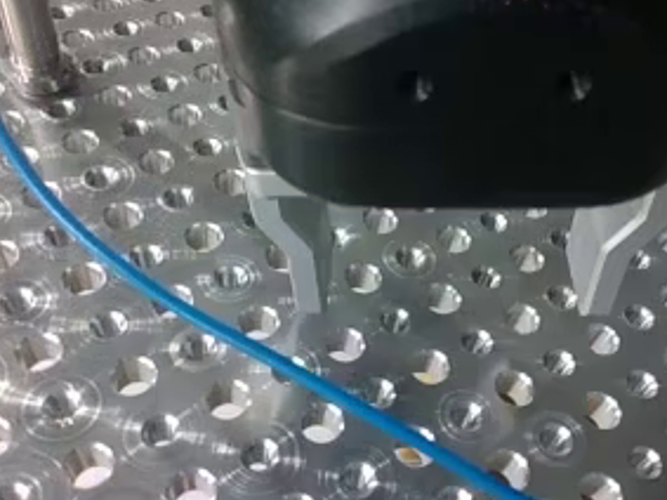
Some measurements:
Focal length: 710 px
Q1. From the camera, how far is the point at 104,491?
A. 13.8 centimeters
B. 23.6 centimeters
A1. A

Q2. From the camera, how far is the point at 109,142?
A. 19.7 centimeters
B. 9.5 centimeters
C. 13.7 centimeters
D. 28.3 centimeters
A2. A

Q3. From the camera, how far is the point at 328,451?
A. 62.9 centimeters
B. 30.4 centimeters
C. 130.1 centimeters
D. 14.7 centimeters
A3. D

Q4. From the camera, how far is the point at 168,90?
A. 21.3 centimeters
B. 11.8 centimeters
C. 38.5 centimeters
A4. A

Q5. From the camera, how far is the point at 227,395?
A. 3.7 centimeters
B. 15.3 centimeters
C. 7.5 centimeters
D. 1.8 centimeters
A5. B

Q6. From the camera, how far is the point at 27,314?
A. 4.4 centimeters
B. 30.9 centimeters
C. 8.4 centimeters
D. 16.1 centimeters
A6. D

